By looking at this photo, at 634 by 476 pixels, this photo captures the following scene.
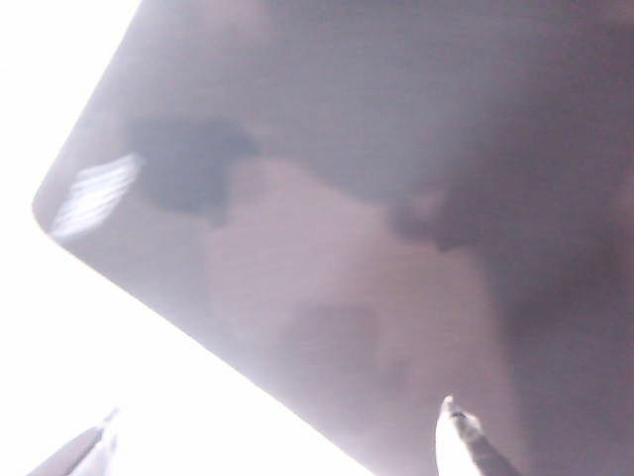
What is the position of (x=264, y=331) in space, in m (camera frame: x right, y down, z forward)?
(-0.024, 0.036, 0.177)

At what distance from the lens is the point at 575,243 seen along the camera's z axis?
0.14 m

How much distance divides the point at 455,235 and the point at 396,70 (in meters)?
0.05

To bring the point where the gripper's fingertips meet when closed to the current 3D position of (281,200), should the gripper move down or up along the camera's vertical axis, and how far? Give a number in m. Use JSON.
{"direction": "up", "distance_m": 0.051}

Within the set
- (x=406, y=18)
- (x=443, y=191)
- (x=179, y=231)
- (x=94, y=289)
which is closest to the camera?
(x=406, y=18)

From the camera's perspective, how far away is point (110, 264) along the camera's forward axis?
0.17 meters

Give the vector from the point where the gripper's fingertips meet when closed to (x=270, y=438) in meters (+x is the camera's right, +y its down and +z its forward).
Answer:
(-0.016, 0.056, 0.118)

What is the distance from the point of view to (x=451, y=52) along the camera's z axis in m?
0.12

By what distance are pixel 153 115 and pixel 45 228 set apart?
0.225 feet

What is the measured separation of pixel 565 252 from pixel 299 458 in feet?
0.50

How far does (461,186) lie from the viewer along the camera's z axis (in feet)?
0.45

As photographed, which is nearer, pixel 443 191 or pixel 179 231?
pixel 443 191

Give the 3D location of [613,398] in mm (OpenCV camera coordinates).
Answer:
(104, 57, 163)

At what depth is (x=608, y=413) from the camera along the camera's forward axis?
0.17 metres

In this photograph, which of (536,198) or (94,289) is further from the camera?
(94,289)

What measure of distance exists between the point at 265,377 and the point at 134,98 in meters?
0.12

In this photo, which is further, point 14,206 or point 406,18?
point 14,206

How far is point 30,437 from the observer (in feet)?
0.81

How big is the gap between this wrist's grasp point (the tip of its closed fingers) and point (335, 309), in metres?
0.07

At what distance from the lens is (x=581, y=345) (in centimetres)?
15.5

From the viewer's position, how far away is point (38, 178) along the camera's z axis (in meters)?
0.16

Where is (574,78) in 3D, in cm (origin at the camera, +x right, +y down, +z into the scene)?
(6.5, -4.2, 11.8)

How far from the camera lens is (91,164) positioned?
0.15 m

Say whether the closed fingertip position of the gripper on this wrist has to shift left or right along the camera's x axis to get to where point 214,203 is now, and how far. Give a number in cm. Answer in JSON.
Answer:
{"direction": "left", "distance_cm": 2.9}

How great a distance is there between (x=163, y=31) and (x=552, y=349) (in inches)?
6.38

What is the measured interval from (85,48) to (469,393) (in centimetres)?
17.8

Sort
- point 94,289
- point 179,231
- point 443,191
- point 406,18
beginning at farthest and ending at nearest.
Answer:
point 94,289, point 179,231, point 443,191, point 406,18
